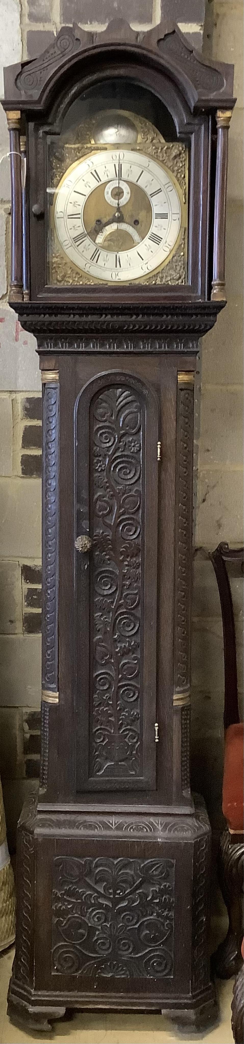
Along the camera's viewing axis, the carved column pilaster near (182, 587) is 83.3 inches out.
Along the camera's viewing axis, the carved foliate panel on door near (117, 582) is 82.5 inches out.
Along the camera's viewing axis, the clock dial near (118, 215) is 78.7 inches out.
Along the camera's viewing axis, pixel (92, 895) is 83.8 inches out.
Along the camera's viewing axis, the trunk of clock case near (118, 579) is 82.4 inches out.
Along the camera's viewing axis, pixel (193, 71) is 75.2 inches out.
